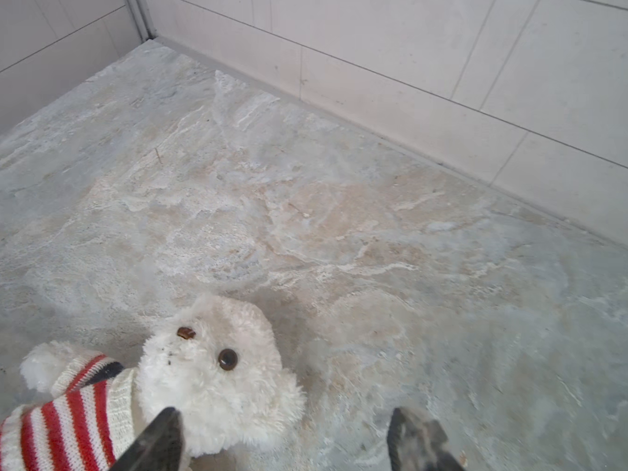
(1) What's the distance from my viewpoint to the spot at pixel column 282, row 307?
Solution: It's about 0.353 m away.
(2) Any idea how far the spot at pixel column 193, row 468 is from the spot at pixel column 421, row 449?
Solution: Just about 0.278 m.
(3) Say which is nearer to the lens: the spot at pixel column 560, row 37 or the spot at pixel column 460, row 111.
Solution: It looks like the spot at pixel column 560, row 37 is nearer.
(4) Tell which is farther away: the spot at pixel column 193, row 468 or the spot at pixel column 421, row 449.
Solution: The spot at pixel column 193, row 468, by depth.
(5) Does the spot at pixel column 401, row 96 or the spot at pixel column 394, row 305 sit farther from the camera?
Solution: The spot at pixel column 401, row 96 is the more distant one.
